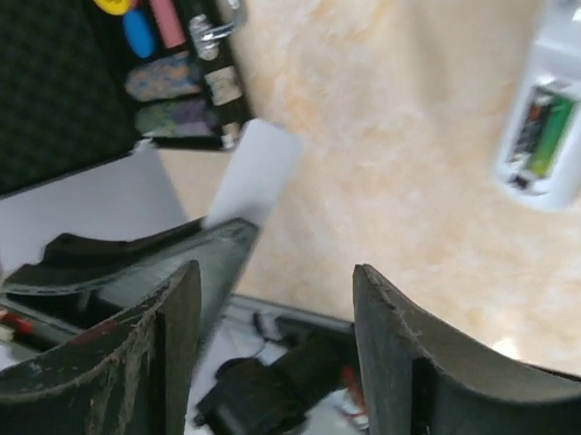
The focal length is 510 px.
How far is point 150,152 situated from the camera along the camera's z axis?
76.0 cm

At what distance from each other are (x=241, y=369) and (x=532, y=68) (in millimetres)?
372

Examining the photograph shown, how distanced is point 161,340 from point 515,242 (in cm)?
26.4

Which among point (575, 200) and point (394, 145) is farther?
point (394, 145)

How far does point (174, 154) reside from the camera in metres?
0.674

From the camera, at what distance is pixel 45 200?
27.12 inches

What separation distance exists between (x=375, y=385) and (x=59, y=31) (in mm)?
601

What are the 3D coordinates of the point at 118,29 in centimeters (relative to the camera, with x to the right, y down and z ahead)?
(-19.6, -21.4, 56.3)

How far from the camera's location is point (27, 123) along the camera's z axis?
58.9 cm

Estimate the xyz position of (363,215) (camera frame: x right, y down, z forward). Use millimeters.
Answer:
(59, -2, 409)

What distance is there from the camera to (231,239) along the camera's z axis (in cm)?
22.9

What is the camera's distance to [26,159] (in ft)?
1.964

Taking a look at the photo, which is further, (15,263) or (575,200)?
(15,263)

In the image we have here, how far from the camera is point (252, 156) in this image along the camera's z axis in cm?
23.3

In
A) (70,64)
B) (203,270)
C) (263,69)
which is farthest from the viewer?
(70,64)

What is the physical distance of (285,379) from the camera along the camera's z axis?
0.505 m

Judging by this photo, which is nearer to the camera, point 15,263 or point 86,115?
point 86,115

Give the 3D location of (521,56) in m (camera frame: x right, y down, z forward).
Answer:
(0.116, -0.081, 0.250)

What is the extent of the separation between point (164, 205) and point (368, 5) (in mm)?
531

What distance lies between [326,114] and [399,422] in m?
0.324

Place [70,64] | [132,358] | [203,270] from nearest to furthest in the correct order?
[132,358] → [203,270] → [70,64]

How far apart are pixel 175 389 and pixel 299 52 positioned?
0.319 m

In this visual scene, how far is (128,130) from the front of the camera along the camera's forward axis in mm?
624
